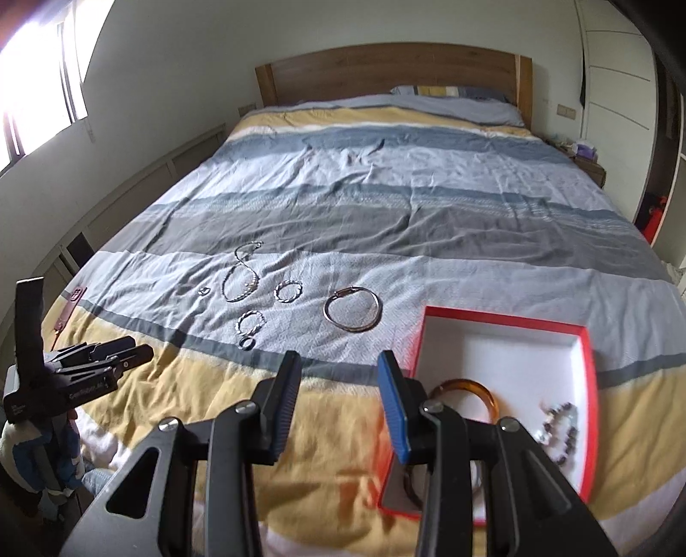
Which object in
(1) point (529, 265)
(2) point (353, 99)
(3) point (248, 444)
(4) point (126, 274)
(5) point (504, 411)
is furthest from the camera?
(2) point (353, 99)

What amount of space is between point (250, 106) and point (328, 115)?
3.048ft

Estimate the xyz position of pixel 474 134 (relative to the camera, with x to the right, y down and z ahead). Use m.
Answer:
(0.573, -0.654, 0.872)

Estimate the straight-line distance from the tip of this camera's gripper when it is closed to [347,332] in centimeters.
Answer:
17.9

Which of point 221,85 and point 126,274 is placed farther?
point 221,85

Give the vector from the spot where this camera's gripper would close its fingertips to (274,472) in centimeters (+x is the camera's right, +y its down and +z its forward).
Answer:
(-6.1, 13.3, 6.5)

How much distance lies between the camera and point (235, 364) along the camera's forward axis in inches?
11.45

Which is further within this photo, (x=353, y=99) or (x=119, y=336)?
(x=353, y=99)

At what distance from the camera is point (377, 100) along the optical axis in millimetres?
1158

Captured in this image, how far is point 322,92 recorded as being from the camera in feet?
4.60

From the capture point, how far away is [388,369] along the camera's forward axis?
9.6 centimetres

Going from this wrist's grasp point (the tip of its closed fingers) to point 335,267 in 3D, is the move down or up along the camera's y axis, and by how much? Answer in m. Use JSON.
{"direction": "up", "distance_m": 0.067}

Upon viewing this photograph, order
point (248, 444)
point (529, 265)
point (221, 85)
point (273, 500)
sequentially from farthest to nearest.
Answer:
point (221, 85) > point (529, 265) > point (273, 500) > point (248, 444)

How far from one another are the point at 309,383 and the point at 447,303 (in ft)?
0.63

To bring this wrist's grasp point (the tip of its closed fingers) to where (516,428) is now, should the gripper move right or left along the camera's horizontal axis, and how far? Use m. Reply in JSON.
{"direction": "right", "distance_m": 0.051}

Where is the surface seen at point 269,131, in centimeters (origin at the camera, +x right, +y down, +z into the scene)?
(-36.3, -81.7, 116.2)

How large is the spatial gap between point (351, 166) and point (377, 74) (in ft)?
3.83

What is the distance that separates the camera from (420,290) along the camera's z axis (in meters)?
0.33

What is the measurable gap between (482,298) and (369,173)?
1.478ft

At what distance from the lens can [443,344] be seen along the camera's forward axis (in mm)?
274

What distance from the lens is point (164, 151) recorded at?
50.99 inches

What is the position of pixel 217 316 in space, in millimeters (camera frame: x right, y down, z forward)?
(-177, 40, 350)

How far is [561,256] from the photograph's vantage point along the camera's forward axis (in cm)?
32.6

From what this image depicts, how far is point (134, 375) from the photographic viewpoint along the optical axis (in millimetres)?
286

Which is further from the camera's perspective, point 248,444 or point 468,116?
point 468,116

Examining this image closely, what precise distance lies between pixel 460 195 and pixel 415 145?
397 mm

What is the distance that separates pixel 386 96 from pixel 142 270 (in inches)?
55.44
